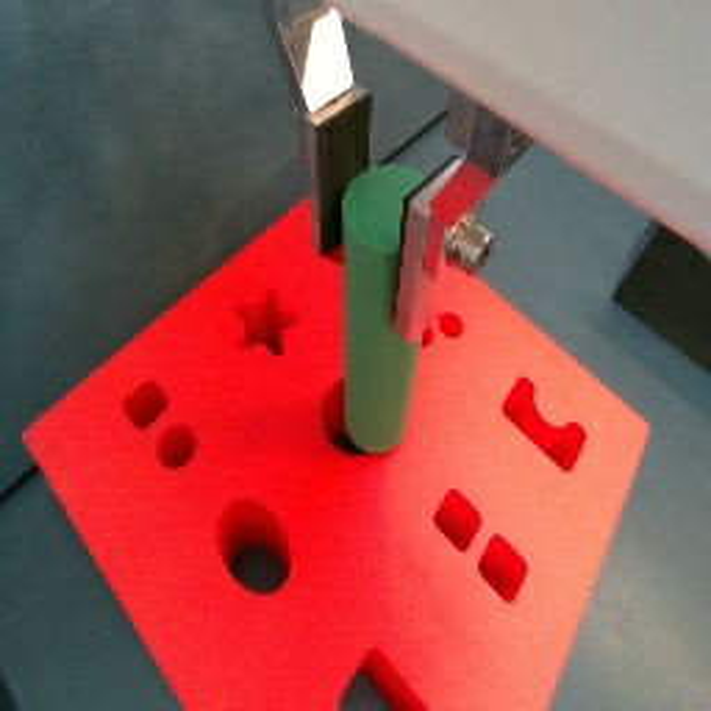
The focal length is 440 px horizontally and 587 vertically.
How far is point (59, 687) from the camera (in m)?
0.20
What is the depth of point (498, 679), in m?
0.18
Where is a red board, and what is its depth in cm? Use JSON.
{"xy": [362, 598], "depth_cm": 18.5}
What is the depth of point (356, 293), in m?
0.15
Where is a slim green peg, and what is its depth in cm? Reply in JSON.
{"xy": [379, 306], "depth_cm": 14.7}
